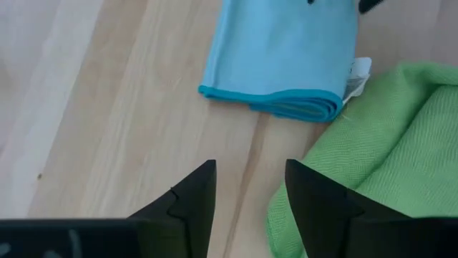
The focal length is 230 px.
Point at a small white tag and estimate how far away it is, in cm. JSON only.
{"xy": [358, 75], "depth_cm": 18.9}
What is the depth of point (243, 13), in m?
0.231
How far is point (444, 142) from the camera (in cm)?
16.5
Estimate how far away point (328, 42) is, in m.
0.199
